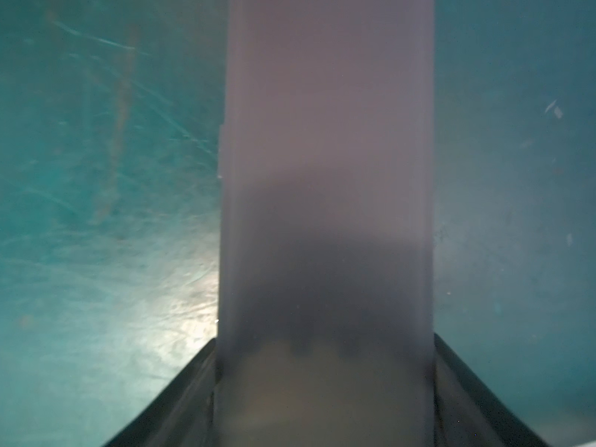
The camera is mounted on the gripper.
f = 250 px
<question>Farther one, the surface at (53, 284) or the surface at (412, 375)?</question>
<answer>the surface at (53, 284)</answer>
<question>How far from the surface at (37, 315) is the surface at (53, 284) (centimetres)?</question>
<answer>1.8 centimeters</answer>
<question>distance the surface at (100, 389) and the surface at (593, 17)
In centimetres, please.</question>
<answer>30.0 centimeters</answer>
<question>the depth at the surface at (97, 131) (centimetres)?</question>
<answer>11.9 centimeters</answer>
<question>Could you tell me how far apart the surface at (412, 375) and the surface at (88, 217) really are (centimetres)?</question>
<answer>15.0 centimeters</answer>
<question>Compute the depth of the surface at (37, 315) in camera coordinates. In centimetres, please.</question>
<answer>13.3 centimeters</answer>
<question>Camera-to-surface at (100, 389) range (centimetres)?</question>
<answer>13.9 centimeters</answer>
